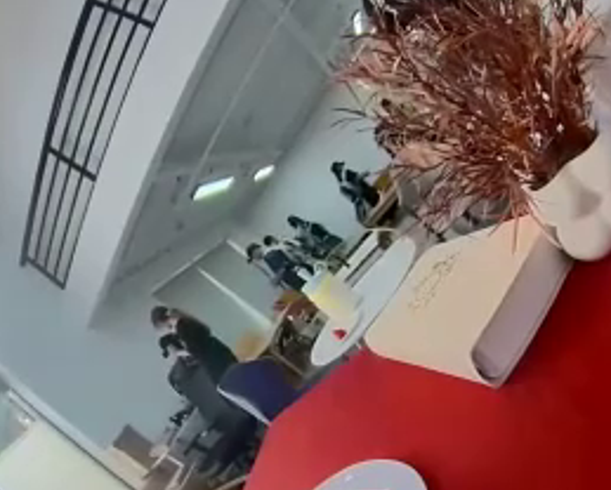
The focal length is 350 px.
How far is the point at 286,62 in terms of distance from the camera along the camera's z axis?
418.3 cm

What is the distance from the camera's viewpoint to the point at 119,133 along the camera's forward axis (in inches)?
113.40

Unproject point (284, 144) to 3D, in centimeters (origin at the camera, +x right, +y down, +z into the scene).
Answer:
(-28.5, -151.7, 564.0)

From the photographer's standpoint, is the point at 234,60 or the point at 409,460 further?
the point at 234,60

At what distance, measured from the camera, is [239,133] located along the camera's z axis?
4522 millimetres

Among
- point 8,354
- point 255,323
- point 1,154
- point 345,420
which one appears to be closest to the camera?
point 345,420

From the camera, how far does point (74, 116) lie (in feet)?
9.91

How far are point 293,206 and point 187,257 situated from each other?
5.991 feet

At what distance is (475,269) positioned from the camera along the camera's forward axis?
35.2cm

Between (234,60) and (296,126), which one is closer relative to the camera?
(234,60)

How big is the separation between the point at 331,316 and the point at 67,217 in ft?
11.30

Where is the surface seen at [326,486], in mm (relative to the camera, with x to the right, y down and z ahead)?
(33, 231, 303)

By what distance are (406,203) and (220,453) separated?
2090 millimetres

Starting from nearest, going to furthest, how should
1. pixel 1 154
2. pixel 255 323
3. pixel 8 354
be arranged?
pixel 8 354 < pixel 1 154 < pixel 255 323

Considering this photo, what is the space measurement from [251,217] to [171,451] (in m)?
4.03

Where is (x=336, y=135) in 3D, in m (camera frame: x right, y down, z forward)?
(0.472, -1.607, 5.561)

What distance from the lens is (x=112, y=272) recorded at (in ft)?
11.16

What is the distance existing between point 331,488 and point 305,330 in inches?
158.48

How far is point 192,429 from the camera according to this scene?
258.0 centimetres

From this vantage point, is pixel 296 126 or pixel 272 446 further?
pixel 296 126

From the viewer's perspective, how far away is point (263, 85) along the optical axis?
4138 millimetres

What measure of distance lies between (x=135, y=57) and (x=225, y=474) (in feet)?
11.52

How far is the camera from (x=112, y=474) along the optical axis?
2.57m
